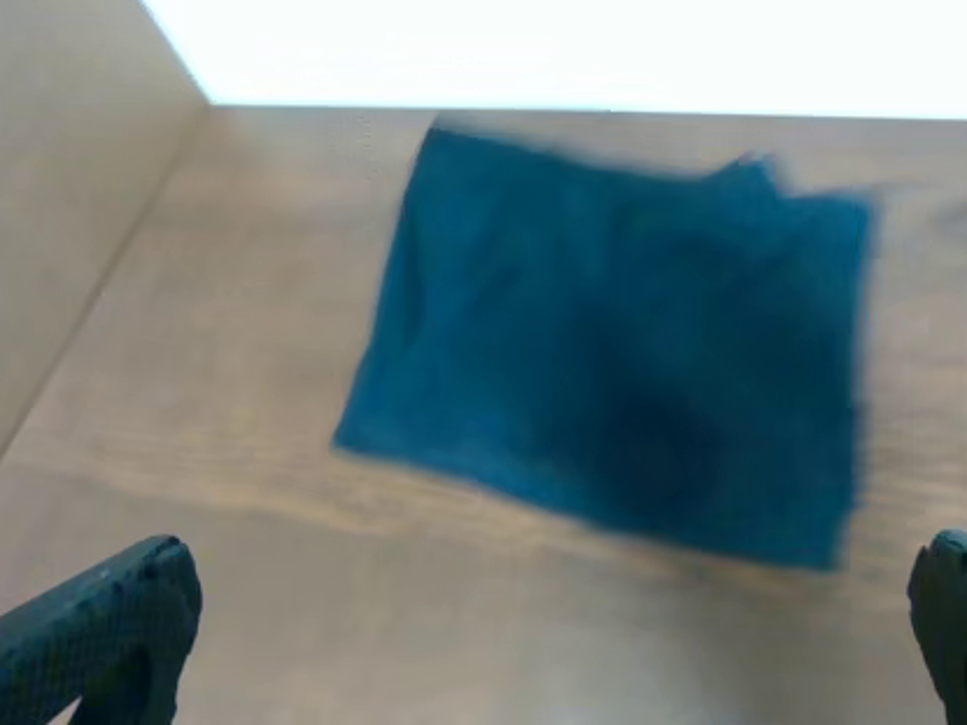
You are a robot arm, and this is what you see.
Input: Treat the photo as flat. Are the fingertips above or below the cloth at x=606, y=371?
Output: Below.
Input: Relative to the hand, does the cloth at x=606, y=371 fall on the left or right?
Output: Right.
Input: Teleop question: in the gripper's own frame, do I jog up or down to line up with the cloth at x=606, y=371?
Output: Down.
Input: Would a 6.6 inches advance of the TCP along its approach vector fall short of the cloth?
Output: Yes.
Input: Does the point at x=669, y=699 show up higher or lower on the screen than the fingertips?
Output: Lower.
